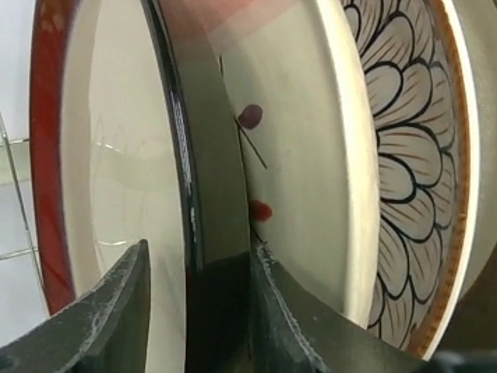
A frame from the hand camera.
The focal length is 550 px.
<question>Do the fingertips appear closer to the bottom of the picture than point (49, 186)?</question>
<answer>Yes.</answer>
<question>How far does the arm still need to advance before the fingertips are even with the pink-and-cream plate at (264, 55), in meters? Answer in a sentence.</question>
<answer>The along-axis distance from the fingertips to the pink-and-cream plate at (264, 55) works out to 0.038 m.</answer>
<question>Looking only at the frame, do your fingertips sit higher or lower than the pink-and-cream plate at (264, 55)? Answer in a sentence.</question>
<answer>The fingertips are lower in the frame.</answer>
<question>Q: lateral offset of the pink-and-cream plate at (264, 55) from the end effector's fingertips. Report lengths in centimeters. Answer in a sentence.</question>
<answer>Lining my fingers up with the pink-and-cream plate at (264, 55) takes a sideways move of 1.8 cm to the right.</answer>
